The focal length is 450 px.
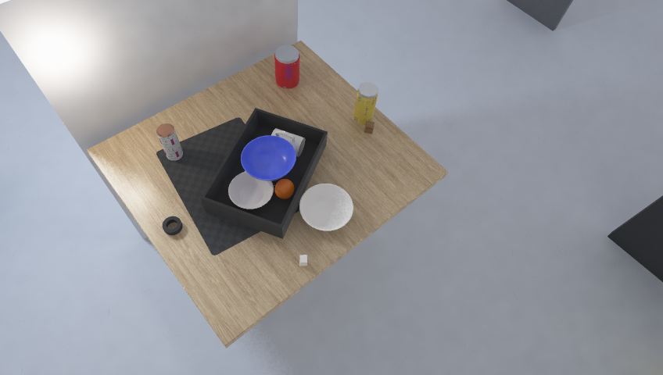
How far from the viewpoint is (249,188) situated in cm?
142.2

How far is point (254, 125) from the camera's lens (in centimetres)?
153.2

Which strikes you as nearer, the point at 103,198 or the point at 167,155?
the point at 167,155

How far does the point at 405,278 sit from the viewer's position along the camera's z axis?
209.8 cm

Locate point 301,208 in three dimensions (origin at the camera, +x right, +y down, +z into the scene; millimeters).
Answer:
(-92, 63, 1366)

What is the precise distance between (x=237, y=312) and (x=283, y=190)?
37.9cm

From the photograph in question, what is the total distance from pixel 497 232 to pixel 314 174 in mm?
1220

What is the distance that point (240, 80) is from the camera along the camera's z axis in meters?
1.670

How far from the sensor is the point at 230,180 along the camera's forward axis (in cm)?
143.8

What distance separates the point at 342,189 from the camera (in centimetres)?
140.4

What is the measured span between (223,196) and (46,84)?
0.577 meters

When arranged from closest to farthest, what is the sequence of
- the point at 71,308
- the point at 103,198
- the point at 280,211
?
the point at 280,211
the point at 71,308
the point at 103,198

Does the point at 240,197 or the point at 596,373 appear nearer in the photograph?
the point at 240,197

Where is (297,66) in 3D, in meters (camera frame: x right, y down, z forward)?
(-0.121, -0.429, 1.591)

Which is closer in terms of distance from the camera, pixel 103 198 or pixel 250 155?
pixel 250 155

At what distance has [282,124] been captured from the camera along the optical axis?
1.517 meters

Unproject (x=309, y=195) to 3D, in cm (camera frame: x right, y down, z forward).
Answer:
(-6.7, 2.6, 140.5)

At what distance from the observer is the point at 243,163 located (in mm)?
1380

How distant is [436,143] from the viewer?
8.299 ft

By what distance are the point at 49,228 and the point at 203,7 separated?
53.95 inches

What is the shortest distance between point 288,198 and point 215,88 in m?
0.540

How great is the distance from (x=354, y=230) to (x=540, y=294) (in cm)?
122.2

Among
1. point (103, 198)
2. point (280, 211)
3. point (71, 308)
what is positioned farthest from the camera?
point (103, 198)
